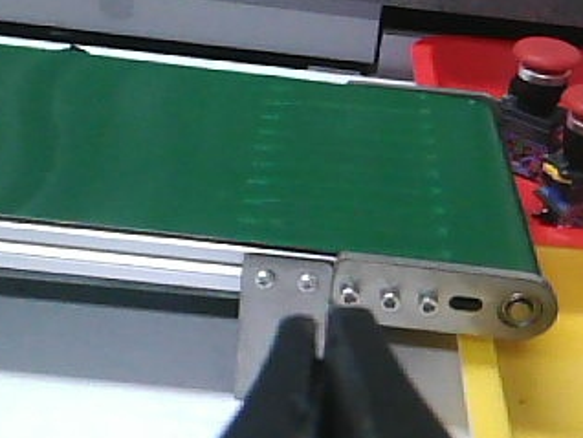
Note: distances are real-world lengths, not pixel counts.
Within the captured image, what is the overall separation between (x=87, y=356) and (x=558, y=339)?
20.3cm

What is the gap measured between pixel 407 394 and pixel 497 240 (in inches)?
10.29

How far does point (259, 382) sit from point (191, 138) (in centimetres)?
30.4

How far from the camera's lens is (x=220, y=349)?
1.262ft

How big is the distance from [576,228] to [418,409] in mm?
394

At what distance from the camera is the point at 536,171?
51.4cm

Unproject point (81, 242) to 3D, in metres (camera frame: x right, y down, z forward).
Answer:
(-0.075, 0.008, 0.330)

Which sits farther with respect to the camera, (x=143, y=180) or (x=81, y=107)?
(x=81, y=107)

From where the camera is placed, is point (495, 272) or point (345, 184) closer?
point (495, 272)

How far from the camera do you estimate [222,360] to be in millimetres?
379

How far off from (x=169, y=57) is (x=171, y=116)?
0.777 ft

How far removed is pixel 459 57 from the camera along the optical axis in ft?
2.02

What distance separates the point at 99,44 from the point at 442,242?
38.8 cm

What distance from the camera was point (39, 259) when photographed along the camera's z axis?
0.33m

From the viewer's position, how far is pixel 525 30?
608 mm

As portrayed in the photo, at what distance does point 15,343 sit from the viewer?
1.240 ft

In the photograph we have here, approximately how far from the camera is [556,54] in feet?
1.60

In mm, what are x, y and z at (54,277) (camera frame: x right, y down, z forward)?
(-88, 21, 342)

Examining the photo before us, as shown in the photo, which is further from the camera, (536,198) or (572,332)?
(536,198)

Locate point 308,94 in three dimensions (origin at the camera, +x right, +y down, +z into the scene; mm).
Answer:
(8, -61, 439)

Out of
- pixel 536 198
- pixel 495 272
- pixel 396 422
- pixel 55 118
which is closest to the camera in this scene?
pixel 396 422

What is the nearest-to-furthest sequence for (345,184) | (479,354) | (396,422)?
(396,422)
(479,354)
(345,184)

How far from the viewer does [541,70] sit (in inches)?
19.12
